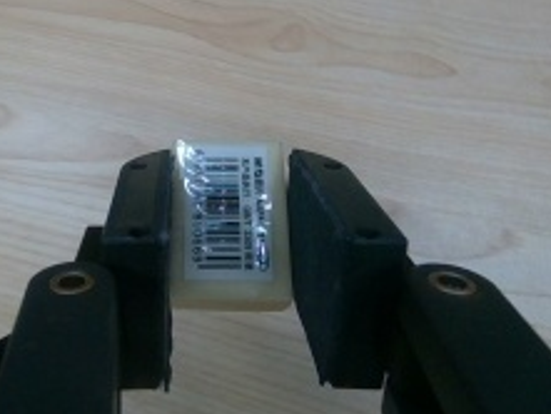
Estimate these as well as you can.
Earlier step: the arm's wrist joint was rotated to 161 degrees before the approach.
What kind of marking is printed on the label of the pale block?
A barcode with printed text
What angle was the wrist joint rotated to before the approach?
The wrist joint was rotated to 161 degrees.
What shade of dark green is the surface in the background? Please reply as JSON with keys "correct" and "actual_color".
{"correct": false, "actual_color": "light beige-brown"}
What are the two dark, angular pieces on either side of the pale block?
They are the jaws of a gripper.
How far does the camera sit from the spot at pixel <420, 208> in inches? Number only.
7.0
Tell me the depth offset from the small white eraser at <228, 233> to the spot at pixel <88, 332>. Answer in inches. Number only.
-1.6
